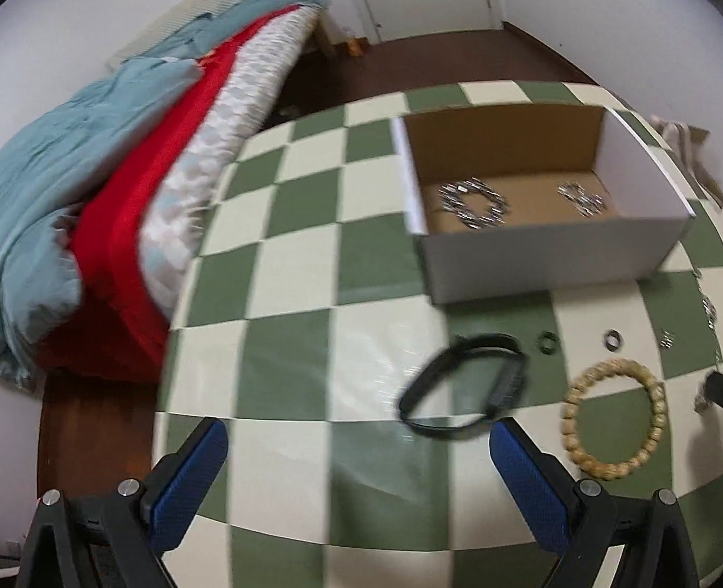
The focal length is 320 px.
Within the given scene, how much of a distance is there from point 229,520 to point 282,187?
30.4cm

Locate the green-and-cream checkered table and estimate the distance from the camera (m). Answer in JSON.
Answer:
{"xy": [302, 306], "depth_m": 0.233}

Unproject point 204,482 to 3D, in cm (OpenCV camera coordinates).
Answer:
(-5.0, 5.8, 8.0)

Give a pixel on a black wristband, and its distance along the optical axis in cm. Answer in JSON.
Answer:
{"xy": [464, 384], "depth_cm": 17.4}

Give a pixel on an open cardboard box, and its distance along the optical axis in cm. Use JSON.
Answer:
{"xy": [547, 264], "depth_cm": 15.9}

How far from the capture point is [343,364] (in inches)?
7.92

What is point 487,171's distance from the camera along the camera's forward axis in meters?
0.239

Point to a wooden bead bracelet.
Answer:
(615, 418)

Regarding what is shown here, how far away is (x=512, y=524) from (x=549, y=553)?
0.033m

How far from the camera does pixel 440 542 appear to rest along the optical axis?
0.132 m

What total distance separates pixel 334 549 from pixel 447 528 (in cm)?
6.8

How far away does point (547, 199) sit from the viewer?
217 mm

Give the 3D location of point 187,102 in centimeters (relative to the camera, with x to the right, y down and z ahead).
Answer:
(-37.5, -43.2, 53.4)

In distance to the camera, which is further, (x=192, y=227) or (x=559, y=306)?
(x=192, y=227)

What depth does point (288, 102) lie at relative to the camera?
1.461 meters

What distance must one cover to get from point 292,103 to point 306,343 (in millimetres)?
1633

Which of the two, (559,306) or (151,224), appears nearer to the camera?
(559,306)

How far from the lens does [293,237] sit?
0.271m

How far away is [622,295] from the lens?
0.166 meters

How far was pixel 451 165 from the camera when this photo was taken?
237mm
